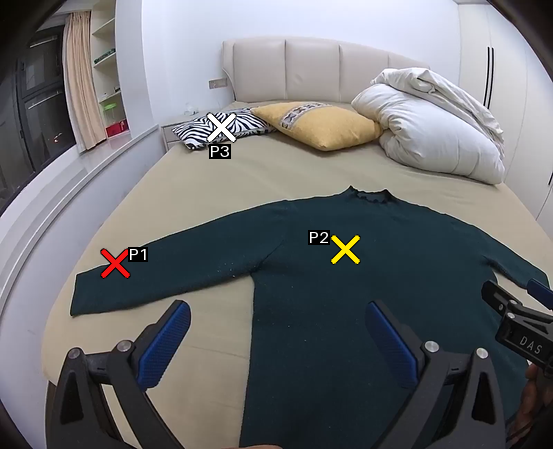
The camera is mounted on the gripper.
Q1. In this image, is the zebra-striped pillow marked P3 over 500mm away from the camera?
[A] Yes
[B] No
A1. [A] Yes

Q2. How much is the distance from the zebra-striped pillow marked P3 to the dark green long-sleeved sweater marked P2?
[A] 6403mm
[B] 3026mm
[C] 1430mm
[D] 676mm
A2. [D] 676mm

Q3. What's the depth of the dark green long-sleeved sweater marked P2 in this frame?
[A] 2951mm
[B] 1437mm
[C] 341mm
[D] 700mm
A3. [C] 341mm

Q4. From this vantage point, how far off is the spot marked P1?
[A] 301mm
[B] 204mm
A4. [A] 301mm

